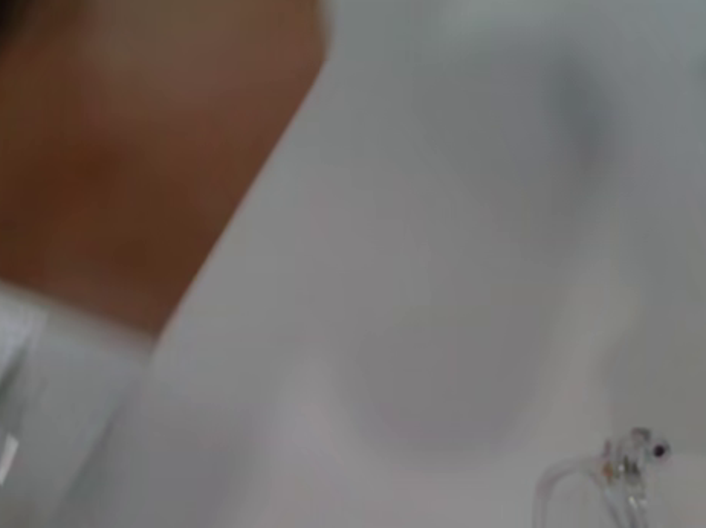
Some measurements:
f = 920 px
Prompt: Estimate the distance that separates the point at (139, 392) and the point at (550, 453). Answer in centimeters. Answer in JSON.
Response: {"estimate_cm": 13.4}

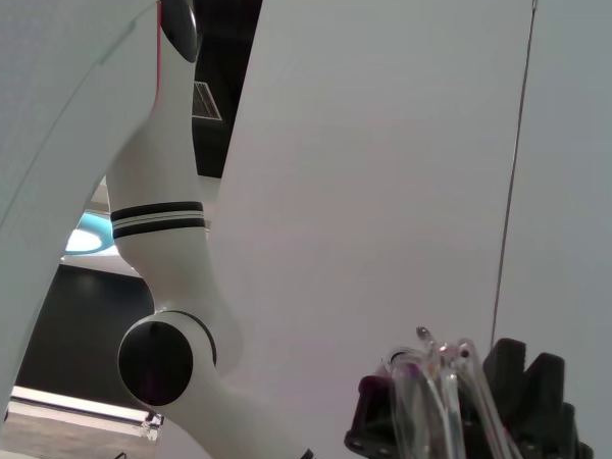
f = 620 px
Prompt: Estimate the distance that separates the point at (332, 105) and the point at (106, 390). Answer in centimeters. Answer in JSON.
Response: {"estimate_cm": 319.0}

